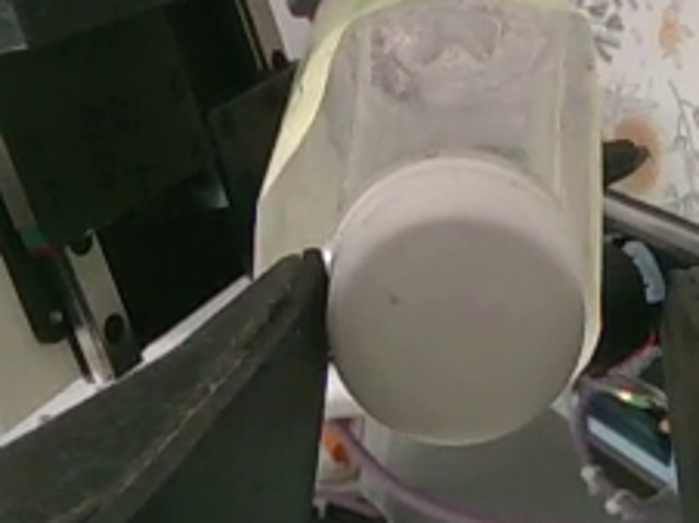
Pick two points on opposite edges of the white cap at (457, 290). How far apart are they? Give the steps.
Physical span ≈ 3.5 cm
Endpoints: (457, 156), (457, 444)
Span in the image = 444 - 156 = 288 px
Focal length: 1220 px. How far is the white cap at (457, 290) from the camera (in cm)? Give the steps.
Depth = focal length × physical span / span in the image = 1220 × 3.5 / 288 = 14.8 cm
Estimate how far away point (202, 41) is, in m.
0.28
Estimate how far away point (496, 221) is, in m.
0.14
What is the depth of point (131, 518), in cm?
7.2
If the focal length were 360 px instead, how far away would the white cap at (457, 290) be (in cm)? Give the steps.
Depth = focal length × physical span / span in the image = 360 × 3.5 / 288 = 4.4 cm
